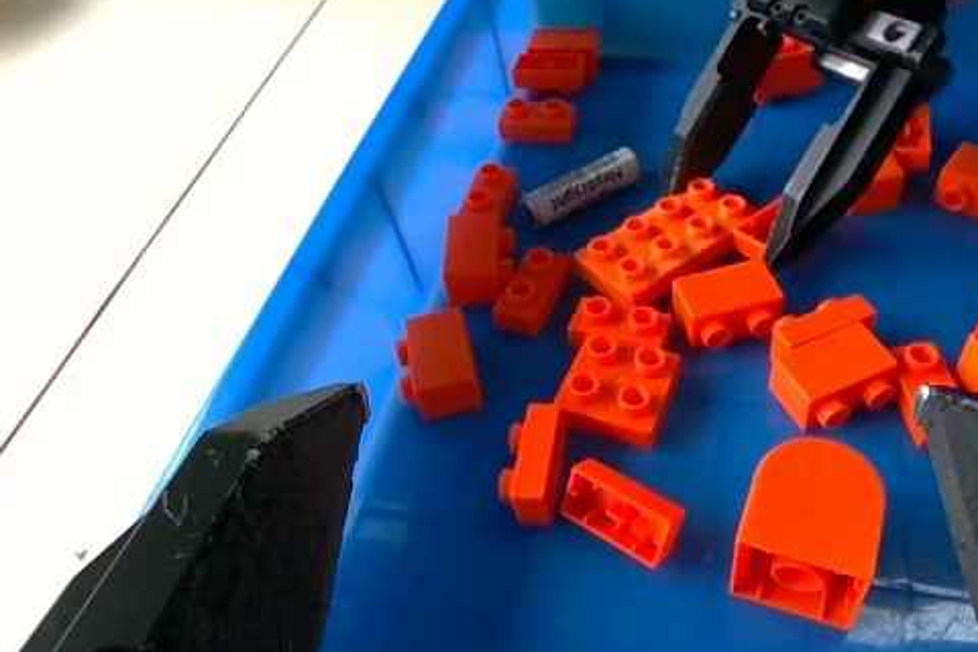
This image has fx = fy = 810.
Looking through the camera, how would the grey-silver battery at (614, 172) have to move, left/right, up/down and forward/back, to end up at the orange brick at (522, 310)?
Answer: Left by 0.031 m / down by 0.051 m / back by 0.034 m
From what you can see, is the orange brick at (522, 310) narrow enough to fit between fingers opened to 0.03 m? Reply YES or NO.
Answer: YES
